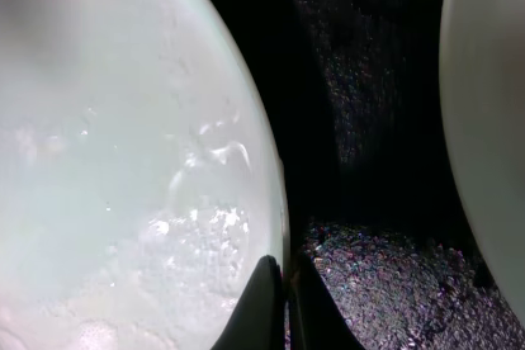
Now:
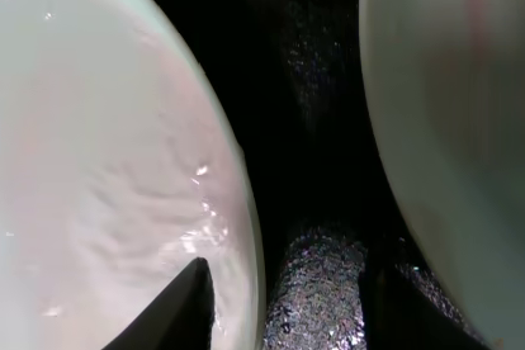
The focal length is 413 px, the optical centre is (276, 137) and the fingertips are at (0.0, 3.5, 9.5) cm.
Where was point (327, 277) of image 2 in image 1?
[382, 286]
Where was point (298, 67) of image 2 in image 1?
[365, 80]
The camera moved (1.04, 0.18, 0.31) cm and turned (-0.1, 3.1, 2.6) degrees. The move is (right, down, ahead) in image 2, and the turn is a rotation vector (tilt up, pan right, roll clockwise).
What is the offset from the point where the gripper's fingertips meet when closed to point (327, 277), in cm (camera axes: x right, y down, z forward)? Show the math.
Match in image 1: (382, 286)
Lens distortion: small
Without the rotation = (382, 286) rotated by (0.1, -3.1, -2.6) degrees = (365, 279)
Shift in x = 365 − 327 = 38 px
Pixels from centre = 365 − 276 = 89 px
Depth = (focal length × move right − pixels from centre × move ahead) ÷ shift = (413 × 1.04 − 89 × 0.31) ÷ 38 = (429.52 − 27.59) ÷ 38 = 401.93 ÷ 38 = 10.6 cm
Right of the camera = (x − centre x) × depth ÷ focal length = (327 − 276) × 10.6 ÷ 413 = 1.3 cm
Down from the camera = (y − centre y) × depth ÷ focal length = (277 − 137) × 10.6 ÷ 413 = 3.6 cm
From the fingertips = (right, down, depth) − fingertips = (1.3, 3.6, 10.6) − (0.0, 3.5, 9.5) = (1.3, 0.1, 1.1) cm
Between the fingers? maybe
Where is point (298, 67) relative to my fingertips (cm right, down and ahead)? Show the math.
Match in image 1: (365, 80)
Lens distortion: small
Without the rotation = (365, 80) rotated by (0.1, -3.1, -2.6) degrees = (339, 76)
Shift in x = 339 − 298 = 41 px
Pixels from centre = 339 − 276 = 63 px
Depth = (focal length × move right − pixels from centre × move ahead) ÷ shift = (413 × 1.04 − 63 × 0.31) ÷ 41 = (429.52 − 19.53) ÷ 41 = 409.99 ÷ 41 = 10.0 cm
Right of the camera = (x − centre x) × depth ÷ focal length = (298 − 276) × 10.0 ÷ 413 = 0.5 cm
Down from the camera = (y − centre y) × depth ÷ focal length = (67 − 137) × 10.0 ÷ 413 = -1.7 cm
From the fingertips = (right, down, depth) − fingertips = (0.5, -1.7, 10.0) − (0.0, 3.5, 9.5) = (0.5, -5.2, 0.5) cm
Between the fingers? no
